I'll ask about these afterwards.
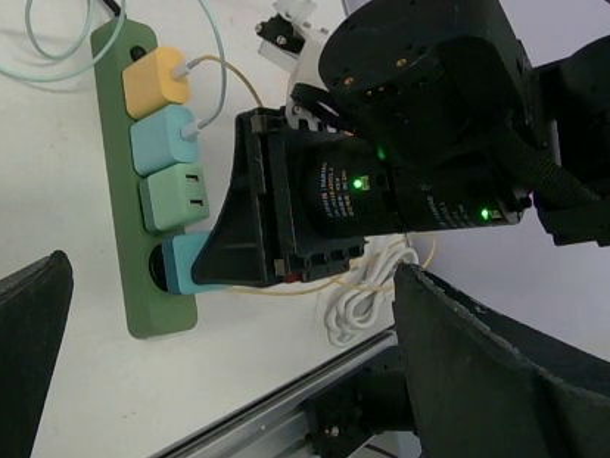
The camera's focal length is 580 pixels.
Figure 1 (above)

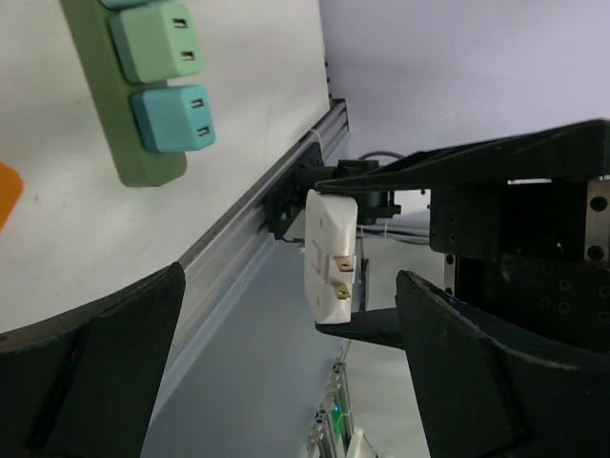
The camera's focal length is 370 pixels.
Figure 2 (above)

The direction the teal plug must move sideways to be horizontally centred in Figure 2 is right.
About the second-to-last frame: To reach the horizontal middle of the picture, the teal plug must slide right.
